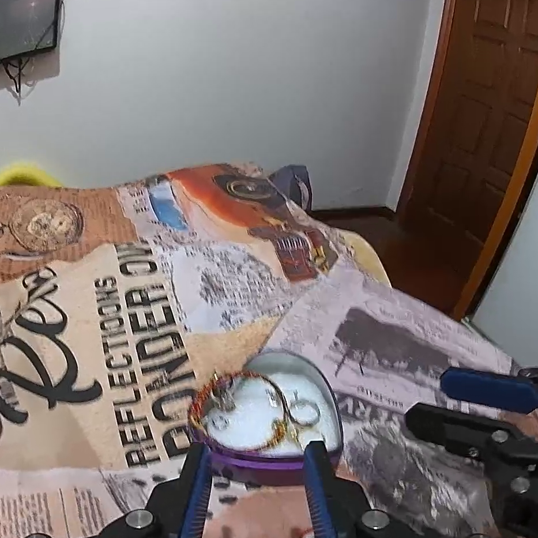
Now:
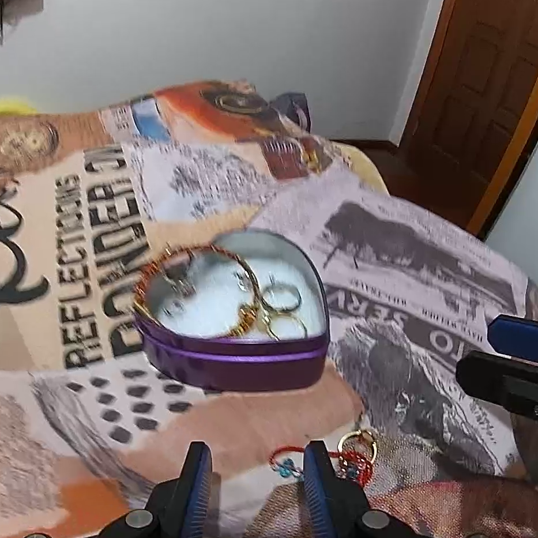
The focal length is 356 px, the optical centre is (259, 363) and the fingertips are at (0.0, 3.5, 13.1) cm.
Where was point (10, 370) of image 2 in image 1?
[82, 467]
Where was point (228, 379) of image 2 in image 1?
[265, 477]
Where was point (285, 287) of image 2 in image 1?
[307, 402]
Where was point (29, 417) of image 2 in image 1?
[105, 508]
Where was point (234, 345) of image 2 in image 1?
[270, 454]
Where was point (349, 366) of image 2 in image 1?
[357, 464]
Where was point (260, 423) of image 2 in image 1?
[291, 510]
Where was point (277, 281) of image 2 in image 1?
[300, 397]
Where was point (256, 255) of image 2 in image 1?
[282, 373]
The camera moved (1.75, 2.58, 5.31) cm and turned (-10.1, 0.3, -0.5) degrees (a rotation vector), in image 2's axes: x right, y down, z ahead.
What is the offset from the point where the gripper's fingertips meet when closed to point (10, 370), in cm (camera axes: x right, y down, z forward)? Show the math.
Match in image 1: (82, 467)
Lens distortion: too large to triangulate
Depth: about 15.6 cm
Right of the camera: about -13.3 cm
Down from the camera: about 0.4 cm
From the fingertips = (right, down, depth) - fingertips = (-13.3, 0.4, 15.6) - (0.0, 3.5, 13.1) = (-13.3, -3.1, 2.5) cm
Between the fingers? no
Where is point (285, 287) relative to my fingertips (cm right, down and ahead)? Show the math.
Match in image 1: (307, 402)
Lens distortion: small
With the camera's turn undone = (307, 402) rotated by (10.1, -0.3, 0.5) degrees = (305, 339)
Disparity in y = 339 - 287 = 52 px
Pixels from centre = 339 - 363 = -24 px
Depth = (focal length * move down - pixels from centre * move ahead) / disparity = (356 * 2.58 - (-24) * 5.31) / 52 = (918.48 - (-127.44)) / 52 = 1045.92 / 52 = 20.1 cm
Right of the camera = (x - centre x) * depth / focal length = (285 - 259) * 20.1 / 356 = 1.5 cm
Down from the camera = (y - centre y) * depth / focal length = (287 - 363) * 20.1 / 356 = -4.3 cm
From the fingertips = (right, down, depth) - fingertips = (1.5, -4.3, 20.1) - (0.0, 3.5, 13.1) = (1.5, -7.8, 7.0) cm
Between the fingers? no
